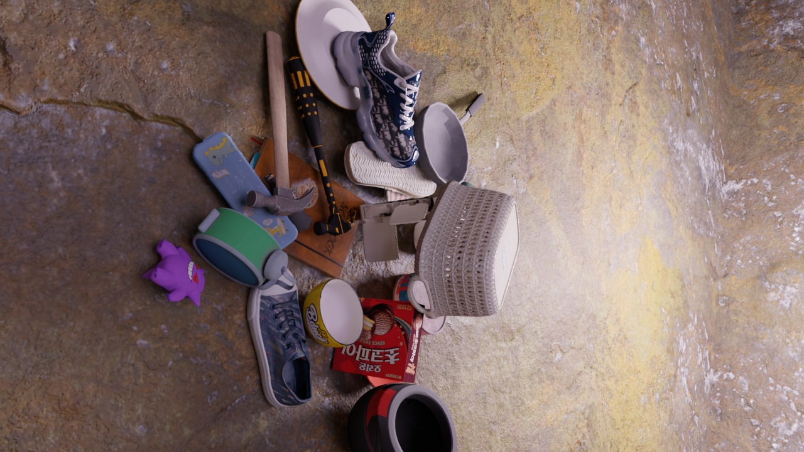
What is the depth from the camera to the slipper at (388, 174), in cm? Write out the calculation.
Edges: (344, 153), (434, 193)
Actual size across the line of sight ≈ 19.2 cm
Apparent size = sqrt((434 - 344)^2 + (193 - 153)^2) = 98 px
Focal length ≈ 580 px
Depth = focal length * actual size / apparent size = 580 * 19.2 / 98 = 113.6 cm
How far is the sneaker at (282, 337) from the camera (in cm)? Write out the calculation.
Edges: (283, 272), (306, 403)
Actual size across the line of sight ≈ 21.5 cm
Apparent size = sqrt((306 - 283)^2 + (403 - 272)^2) = 133 px
Depth = focal length * actual size / apparent size = 580 * 21.5 / 133 = 93.8 cm
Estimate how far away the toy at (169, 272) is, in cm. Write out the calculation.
Edges: (142, 275), (200, 302)
Actual size across the line of sight ≈ 9.1 cm
Apparent size = sqrt((200 - 142)^2 + (302 - 275)^2) = 64 px
Depth = focal length * actual size / apparent size = 580 * 9.1 / 64 = 82.5 cm
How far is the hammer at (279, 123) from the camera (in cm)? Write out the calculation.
Edges: (278, 33), (258, 208)
Actual size across the line of sight ≈ 28.9 cm
Apparent size = sqrt((278 - 258)^2 + (208 - 33)^2) = 176 px
Depth = focal length * actual size / apparent size = 580 * 28.9 / 176 = 95.2 cm
